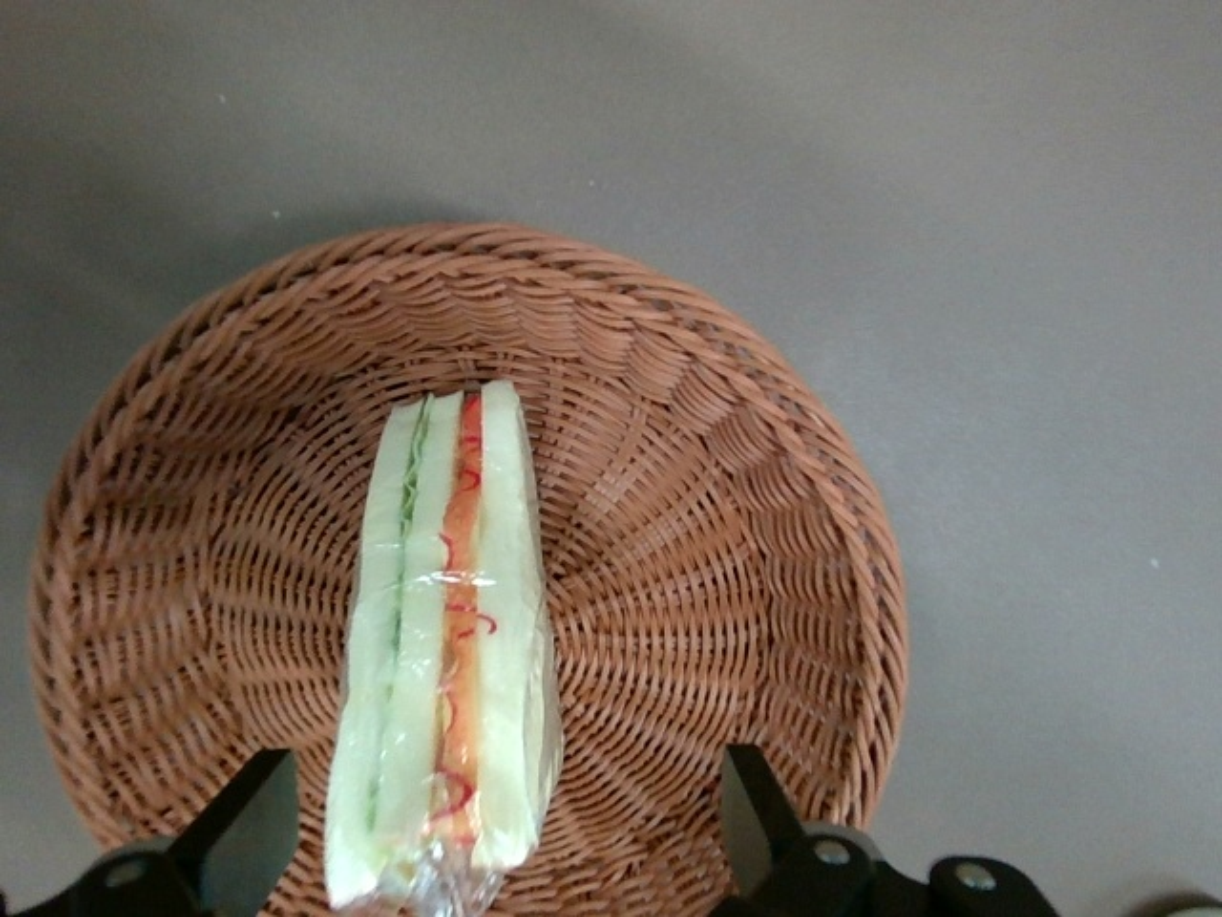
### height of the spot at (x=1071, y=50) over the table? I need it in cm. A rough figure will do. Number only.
0

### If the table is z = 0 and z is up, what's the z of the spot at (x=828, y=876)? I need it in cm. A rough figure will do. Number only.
20

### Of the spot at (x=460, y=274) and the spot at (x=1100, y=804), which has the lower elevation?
spot at (x=1100, y=804)

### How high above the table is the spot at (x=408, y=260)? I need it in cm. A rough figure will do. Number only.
6

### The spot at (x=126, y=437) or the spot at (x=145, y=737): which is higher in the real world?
spot at (x=126, y=437)

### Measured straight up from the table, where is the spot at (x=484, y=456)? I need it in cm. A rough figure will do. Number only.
6

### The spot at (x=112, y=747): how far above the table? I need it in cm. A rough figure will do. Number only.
4

